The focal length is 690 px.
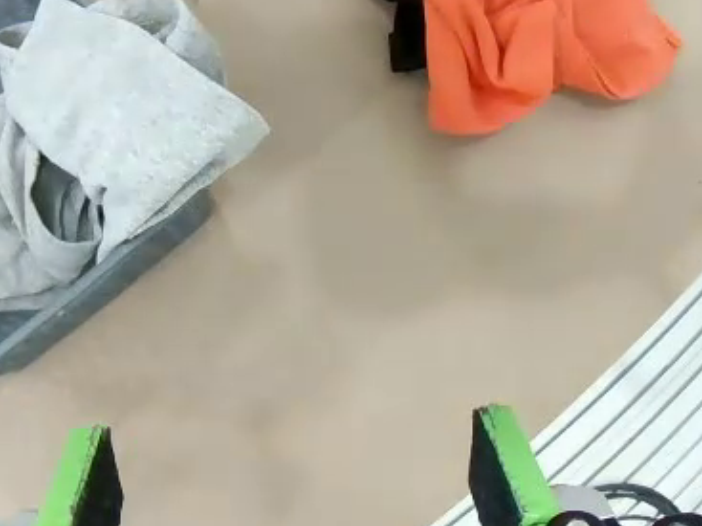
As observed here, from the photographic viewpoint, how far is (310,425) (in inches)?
18.34

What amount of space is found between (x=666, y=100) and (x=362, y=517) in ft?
1.293

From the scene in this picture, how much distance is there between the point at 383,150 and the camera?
1.587 feet

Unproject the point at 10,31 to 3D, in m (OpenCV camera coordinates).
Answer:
(-0.232, -0.158, 0.415)

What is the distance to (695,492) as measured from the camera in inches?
25.05

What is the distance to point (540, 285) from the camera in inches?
19.18

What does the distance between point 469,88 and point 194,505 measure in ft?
1.128

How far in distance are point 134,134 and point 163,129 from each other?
0.052 ft

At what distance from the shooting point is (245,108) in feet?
1.034

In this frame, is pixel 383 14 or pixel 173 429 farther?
pixel 383 14

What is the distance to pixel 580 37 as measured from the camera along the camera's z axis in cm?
47.1

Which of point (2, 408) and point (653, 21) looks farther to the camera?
point (653, 21)

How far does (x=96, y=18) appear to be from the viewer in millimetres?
337

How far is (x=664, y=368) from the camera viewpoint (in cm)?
64.0

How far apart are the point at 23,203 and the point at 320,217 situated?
0.201 m

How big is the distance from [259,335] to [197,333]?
0.138ft

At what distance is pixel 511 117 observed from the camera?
46.1cm

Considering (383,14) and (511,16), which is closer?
(511,16)

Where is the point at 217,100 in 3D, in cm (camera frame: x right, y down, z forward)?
(-6.2, -7.5, 31.0)

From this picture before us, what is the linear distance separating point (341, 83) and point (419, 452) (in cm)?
26.7

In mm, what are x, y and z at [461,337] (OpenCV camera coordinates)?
(78, 52, 479)
